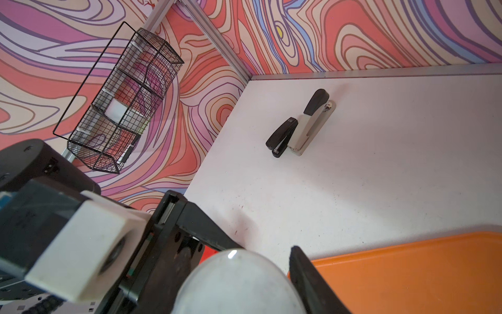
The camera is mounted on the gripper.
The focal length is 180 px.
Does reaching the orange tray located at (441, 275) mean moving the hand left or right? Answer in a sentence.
Relative to the gripper, the orange tray is on the right.
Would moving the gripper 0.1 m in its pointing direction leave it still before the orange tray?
No.
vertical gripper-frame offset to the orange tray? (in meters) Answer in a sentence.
The gripper-frame vertical offset from the gripper line to the orange tray comes out to 0.144 m down.
